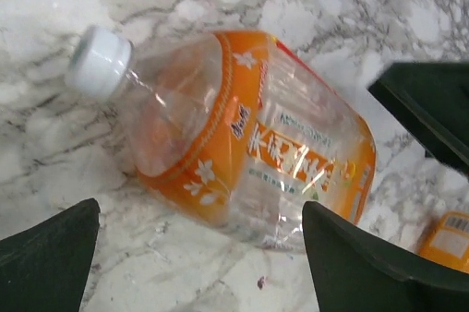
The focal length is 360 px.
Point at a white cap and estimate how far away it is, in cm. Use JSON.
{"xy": [99, 64], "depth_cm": 14.5}
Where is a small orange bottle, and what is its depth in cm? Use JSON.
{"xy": [462, 242], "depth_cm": 41.6}
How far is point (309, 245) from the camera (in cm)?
13.8
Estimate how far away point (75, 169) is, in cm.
19.3
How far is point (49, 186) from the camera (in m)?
0.186
